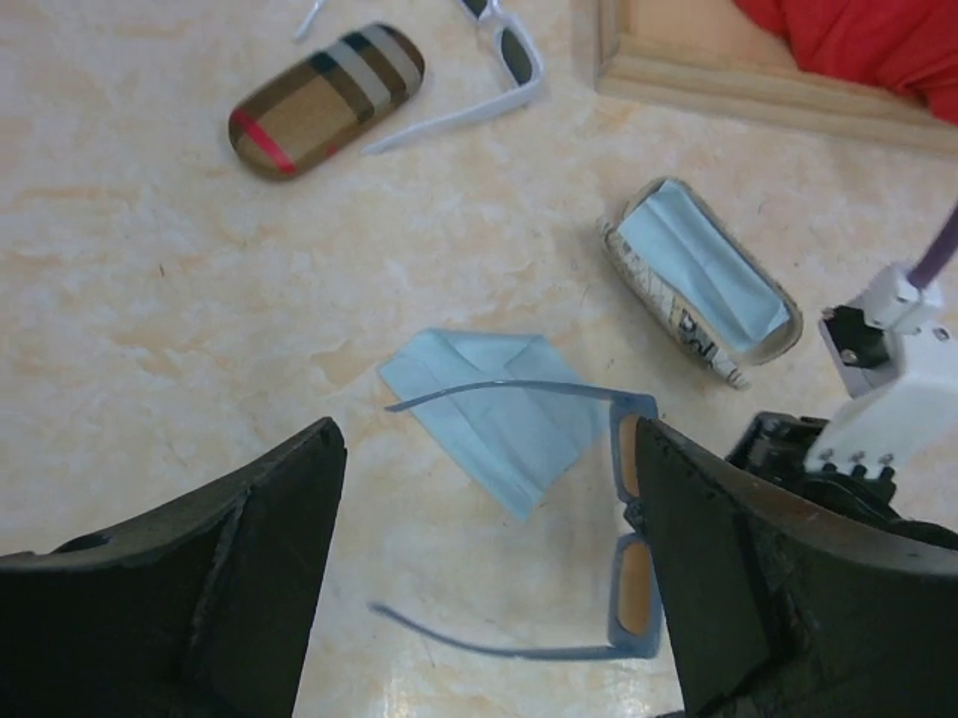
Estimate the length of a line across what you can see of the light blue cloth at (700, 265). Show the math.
Physical size: about 13.5 cm
Endpoints: (642, 202), (765, 337)
Size in the image = sqrt((765 - 642)^2 + (337 - 202)^2) = 183 px
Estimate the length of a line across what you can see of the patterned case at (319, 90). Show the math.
Physical size: about 6.2 cm
Endpoints: (301, 62), (352, 139)
Size in the image = sqrt((352 - 301)^2 + (139 - 62)^2) = 92 px
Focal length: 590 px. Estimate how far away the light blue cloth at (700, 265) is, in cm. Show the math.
Distance from the camera = focal length * physical size / size in the image = 590 * 13.5 / 183 = 43.5 cm
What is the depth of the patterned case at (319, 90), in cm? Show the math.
Distance from the camera = focal length * physical size / size in the image = 590 * 6.2 / 92 = 39.8 cm
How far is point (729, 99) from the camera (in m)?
0.499
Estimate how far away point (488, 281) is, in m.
0.429
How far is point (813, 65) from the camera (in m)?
0.538
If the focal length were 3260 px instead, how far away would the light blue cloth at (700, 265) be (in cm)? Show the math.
Distance from the camera = focal length * physical size / size in the image = 3260 * 13.5 / 183 = 240.5 cm
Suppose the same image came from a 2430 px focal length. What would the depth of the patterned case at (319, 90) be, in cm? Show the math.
Distance from the camera = focal length * physical size / size in the image = 2430 * 6.2 / 92 = 163.8 cm
